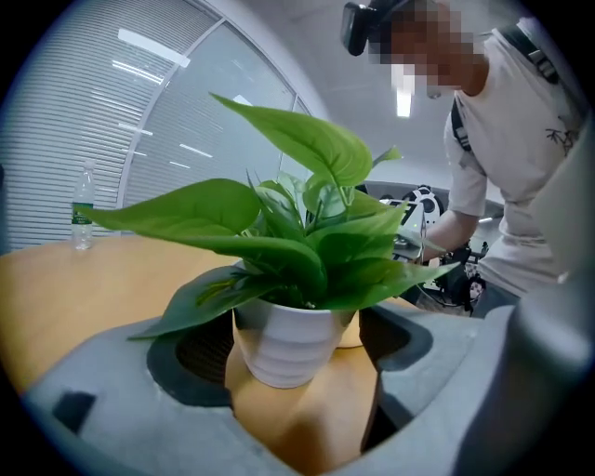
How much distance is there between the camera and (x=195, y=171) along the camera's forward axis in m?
0.68

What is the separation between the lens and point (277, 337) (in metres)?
0.08

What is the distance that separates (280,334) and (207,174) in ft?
3.20

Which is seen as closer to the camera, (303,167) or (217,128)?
(217,128)

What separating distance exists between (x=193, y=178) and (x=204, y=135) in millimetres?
284

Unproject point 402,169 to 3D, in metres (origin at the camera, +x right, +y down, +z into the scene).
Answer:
(2.087, -1.333, 2.287)

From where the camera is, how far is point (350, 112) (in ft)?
6.80

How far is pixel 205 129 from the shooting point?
650 millimetres

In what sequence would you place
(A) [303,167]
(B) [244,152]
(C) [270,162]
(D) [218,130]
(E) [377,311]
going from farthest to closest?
(A) [303,167] > (C) [270,162] > (B) [244,152] > (D) [218,130] > (E) [377,311]

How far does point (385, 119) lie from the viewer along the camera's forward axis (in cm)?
188.7

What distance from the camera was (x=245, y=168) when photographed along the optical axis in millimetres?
977

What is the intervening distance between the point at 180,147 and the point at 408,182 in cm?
346.0

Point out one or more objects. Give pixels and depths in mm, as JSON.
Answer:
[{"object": "flower pot", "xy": [284, 349], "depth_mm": 84}]

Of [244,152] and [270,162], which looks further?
[270,162]

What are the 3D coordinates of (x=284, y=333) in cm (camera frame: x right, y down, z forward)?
(-0.9, 6.3, 8.0)

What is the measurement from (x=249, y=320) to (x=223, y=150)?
1060 mm

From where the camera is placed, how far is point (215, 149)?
0.74m

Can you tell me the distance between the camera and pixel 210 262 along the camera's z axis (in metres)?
0.35
